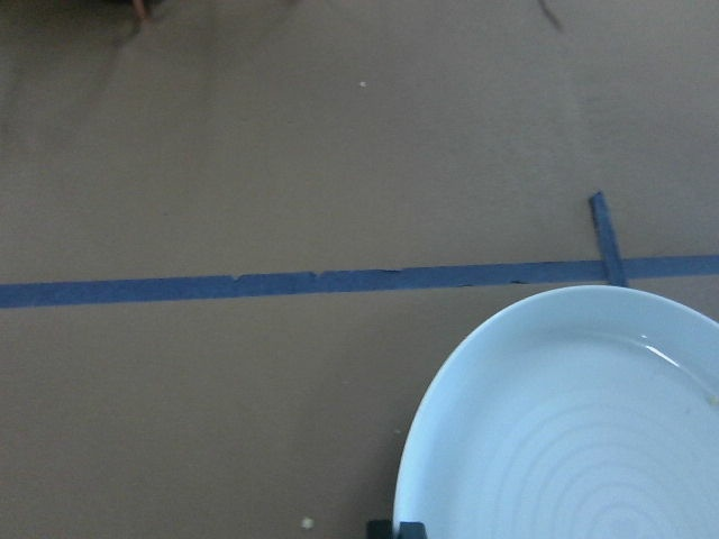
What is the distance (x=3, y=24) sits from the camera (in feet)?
0.818

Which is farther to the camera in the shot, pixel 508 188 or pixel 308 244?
pixel 508 188

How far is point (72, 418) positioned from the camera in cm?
18.8

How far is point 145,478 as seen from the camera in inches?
7.22

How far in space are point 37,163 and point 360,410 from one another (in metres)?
0.173

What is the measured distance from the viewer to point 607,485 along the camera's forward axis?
19.4 cm

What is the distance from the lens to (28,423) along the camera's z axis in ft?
0.609

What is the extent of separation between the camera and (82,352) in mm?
197

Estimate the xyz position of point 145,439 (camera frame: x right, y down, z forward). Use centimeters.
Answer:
(-7.7, 6.0, 18.8)

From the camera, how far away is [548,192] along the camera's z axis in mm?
249

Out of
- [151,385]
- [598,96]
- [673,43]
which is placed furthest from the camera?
[673,43]

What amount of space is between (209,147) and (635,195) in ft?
0.668

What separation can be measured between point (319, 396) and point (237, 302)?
50 millimetres

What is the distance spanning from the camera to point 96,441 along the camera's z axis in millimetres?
186

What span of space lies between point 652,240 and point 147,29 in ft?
0.868

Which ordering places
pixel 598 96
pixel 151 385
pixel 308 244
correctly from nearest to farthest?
1. pixel 151 385
2. pixel 308 244
3. pixel 598 96

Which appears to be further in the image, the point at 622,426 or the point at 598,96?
the point at 598,96

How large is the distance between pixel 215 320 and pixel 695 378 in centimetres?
19.2

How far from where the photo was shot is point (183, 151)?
0.770 feet

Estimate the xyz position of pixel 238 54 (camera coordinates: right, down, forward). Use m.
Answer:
(-0.060, -0.108, 0.259)

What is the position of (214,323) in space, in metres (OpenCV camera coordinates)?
(-0.058, 0.020, 0.207)

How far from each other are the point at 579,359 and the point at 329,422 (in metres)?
0.099
